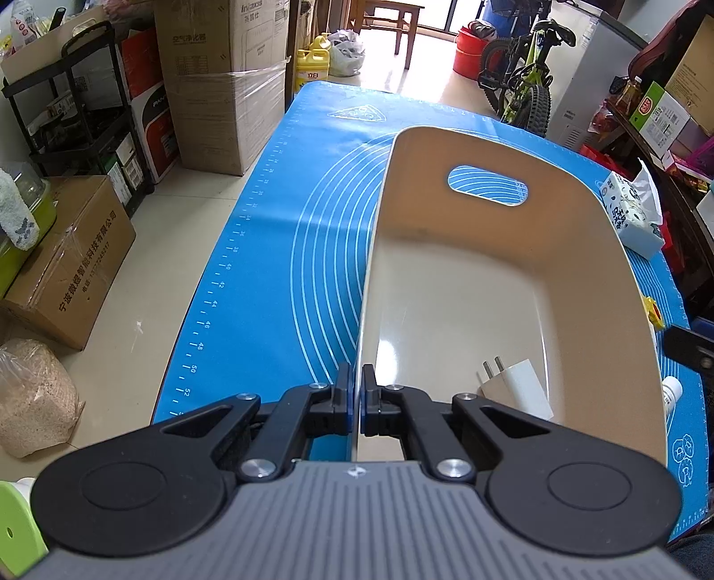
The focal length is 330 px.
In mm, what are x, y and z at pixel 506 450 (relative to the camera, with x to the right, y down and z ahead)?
(33, 35, 62)

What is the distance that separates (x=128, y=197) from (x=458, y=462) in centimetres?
107.7

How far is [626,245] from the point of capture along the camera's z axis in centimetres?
39.1

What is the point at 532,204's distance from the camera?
28.2cm

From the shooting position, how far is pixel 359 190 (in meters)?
0.352

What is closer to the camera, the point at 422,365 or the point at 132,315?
the point at 422,365

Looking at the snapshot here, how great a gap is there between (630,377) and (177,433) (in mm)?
269

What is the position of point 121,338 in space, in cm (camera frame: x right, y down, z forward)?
(-57.2, 11.3, 65.1)

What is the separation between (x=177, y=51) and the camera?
0.610m

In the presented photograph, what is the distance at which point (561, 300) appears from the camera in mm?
280

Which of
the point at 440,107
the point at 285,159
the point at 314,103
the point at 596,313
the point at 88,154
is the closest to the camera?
the point at 596,313

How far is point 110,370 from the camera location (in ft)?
1.991

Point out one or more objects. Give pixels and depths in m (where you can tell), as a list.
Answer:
- blue mat (276, 250): 0.297 m
- white plug adapter (517, 388): 0.210 m
- black shelf (80, 102)
- bicycle (527, 89)
- beige bin (490, 250): 0.325 m

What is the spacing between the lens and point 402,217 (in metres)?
0.308

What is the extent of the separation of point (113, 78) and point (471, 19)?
9.470ft

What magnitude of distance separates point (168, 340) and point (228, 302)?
1.763ft

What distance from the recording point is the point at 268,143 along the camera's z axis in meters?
0.381

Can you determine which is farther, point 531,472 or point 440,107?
point 440,107
